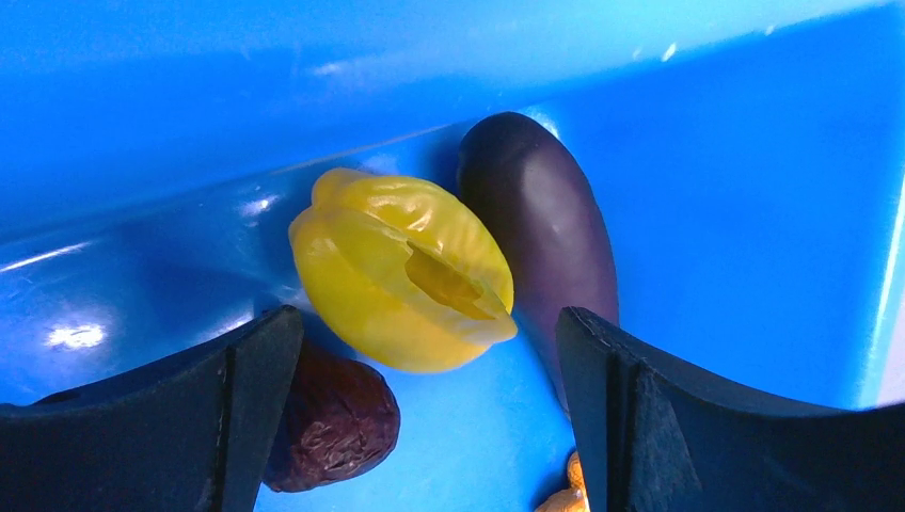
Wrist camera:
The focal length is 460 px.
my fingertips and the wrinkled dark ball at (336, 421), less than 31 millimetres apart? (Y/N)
N
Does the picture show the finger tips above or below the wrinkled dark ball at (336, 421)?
above
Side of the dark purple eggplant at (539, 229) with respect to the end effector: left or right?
right
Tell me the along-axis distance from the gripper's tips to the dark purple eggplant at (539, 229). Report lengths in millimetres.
29
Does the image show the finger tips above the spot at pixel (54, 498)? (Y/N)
Y
